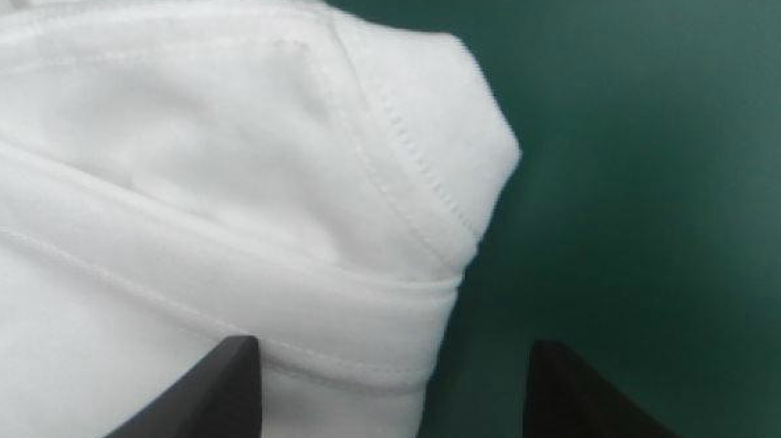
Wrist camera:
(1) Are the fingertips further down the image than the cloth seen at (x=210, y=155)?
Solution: yes
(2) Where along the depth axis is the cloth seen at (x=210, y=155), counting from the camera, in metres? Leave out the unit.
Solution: 0.126
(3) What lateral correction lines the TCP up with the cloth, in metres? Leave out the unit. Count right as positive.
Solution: -0.035
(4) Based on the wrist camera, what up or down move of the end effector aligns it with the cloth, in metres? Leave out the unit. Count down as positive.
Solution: -0.039
